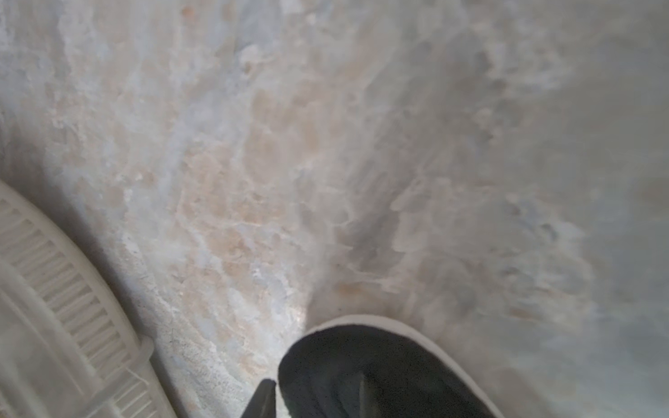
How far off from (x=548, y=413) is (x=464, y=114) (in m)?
0.080

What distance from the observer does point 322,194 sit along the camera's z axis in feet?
0.290

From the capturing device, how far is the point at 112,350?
0.399 feet

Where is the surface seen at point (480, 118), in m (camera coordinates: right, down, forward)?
(0.032, -0.019, 0.071)

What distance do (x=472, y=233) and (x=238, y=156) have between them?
0.070 m

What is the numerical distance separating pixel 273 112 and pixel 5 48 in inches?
4.66

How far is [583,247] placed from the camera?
2.82 inches

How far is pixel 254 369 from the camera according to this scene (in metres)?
0.120

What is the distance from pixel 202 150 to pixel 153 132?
0.068 feet

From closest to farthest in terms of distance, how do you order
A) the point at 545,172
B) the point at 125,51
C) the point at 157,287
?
1. the point at 545,172
2. the point at 125,51
3. the point at 157,287

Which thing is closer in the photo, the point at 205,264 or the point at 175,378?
the point at 205,264

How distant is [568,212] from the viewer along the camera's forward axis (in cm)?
7.1

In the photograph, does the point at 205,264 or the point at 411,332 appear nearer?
the point at 411,332

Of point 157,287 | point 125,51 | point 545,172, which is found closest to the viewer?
point 545,172

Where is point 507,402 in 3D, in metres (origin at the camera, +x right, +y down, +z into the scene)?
(0.049, 0.052, 0.089)

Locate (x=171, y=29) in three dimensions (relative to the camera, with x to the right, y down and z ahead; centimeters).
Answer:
(-4.8, -4.9, 8.8)

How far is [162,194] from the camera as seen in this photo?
0.109 meters

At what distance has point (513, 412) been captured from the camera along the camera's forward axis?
0.292 ft

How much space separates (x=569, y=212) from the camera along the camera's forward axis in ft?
0.231

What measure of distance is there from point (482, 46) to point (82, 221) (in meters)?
0.161

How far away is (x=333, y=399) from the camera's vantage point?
0.325 ft

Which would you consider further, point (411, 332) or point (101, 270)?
point (101, 270)

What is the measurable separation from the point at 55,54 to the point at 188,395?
14.5cm
